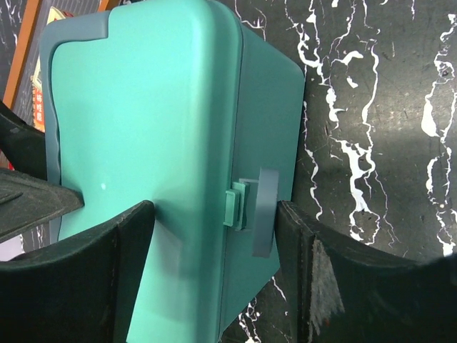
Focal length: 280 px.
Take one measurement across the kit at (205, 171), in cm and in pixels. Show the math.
Real size ≈ 19.9 cm
Endpoints: (46, 171), (294, 171)
Size in the image = 294 − 46 = 248 px
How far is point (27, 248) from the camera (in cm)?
61.8
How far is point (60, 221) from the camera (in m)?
0.210
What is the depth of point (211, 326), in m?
0.160
